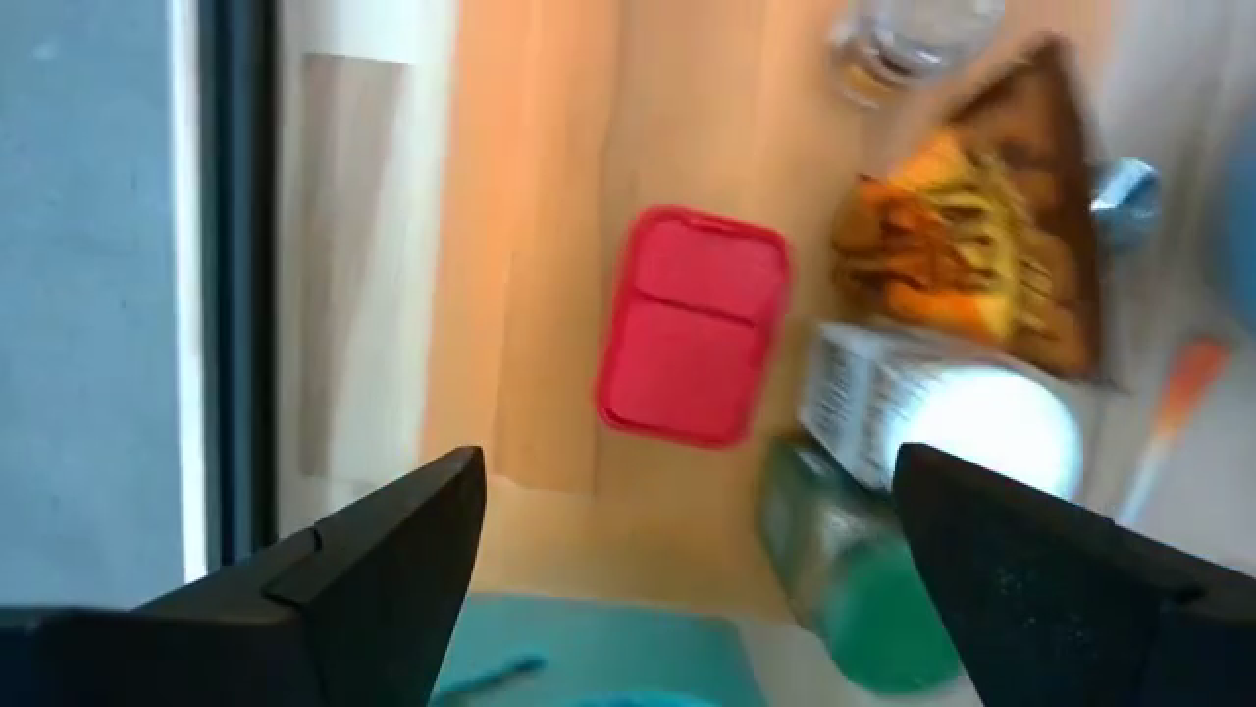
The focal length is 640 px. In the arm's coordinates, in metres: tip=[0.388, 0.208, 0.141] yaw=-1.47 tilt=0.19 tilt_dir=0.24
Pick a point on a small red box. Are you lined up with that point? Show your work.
Small red box: at (691, 323)
Going straight down, the gripper lands at: (677, 386)
Offset right in the image ≈ 0.004 m
Offset up in the image ≈ 0.018 m
Image right, in the arm's axes = (cos(yaw), sin(yaw)) = (cos(-1.47), sin(-1.47)) = (0.101, -0.995)
Image up, in the arm's axes = (-sin(yaw), cos(yaw)) = (0.995, 0.101)
Move = offset right · image right + offset up · image up = 0.004 · (0.101, -0.995) + 0.018 · (0.995, 0.101) = (0.018, -0.002) m
Goal = tip + move = (0.388, 0.208) + (0.018, -0.002) = (0.406, 0.206) m
Length of the move = √(0.018² + (-0.002)²) = 0.018 m
Lined up (within 0.02 m)? 0.018 < 0.02, so yes
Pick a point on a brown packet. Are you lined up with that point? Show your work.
Brown packet: at (984, 234)
Going straight down, the gripper lands at: (677, 386)
Offset right in the image ≈ 0.089 m
Offset up in the image ≈ 0.043 m
Image right, in the arm's axes = (cos(yaw), sin(yaw)) = (cos(-1.47), sin(-1.47)) = (0.101, -0.995)
Image up, in the arm's axes = (-sin(yaw), cos(yaw)) = (0.995, 0.101)
Move = offset right · image right + offset up · image up = 0.089 · (0.101, -0.995) + 0.043 · (0.995, 0.101) = (0.052, -0.084) m
Goal = tip + move = (0.388, 0.208) + (0.052, -0.084) = (0.440, 0.124) m
Length of the move = √(0.052² + (-0.084)²) = 0.099 m
Lined up (within 0.02 m)? 0.099 ≥ 0.02, so no
